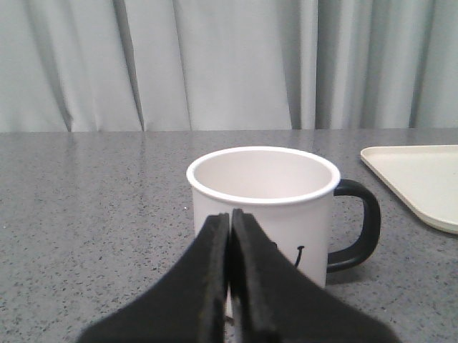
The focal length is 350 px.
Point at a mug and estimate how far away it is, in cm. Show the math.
Pixel: (285, 186)
Edges: (188, 166), (376, 245)
Size in pixels = √((376 - 188)² + (245 - 166)²) = 204 px
True size ≈ 13.7 cm
Distance from the camera = focal length × true size / size in pixels = 350 × 13.7 / 204 = 23.5 cm
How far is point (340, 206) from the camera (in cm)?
35.6
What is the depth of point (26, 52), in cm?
60.4
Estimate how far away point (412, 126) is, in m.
0.691
